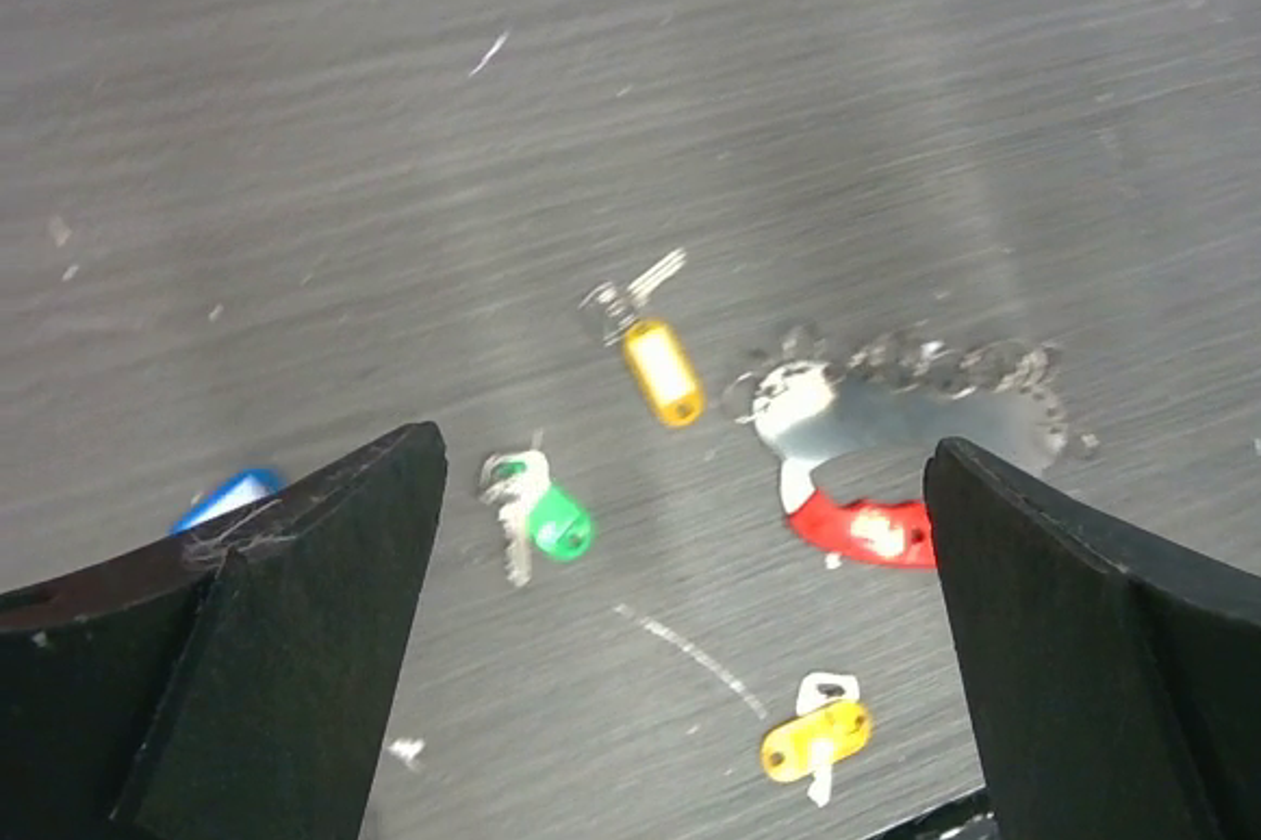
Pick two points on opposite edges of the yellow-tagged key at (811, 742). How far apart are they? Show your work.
Real size ≈ 5.0 cm
Edge pixels: (762, 765), (868, 716)
Size in pixels = √((868 - 762)² + (765 - 716)²) = 117 px
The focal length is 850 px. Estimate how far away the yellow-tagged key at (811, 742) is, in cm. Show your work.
Distance = focal length · real size / size in pixels = 850 · 5.0 / 117 = 36.3 cm
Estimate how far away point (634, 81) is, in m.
0.389
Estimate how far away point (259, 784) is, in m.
0.087
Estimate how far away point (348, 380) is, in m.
0.345
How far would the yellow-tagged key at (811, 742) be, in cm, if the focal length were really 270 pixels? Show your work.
Distance = focal length · real size / size in pixels = 270 · 5.0 / 117 = 11.5 cm
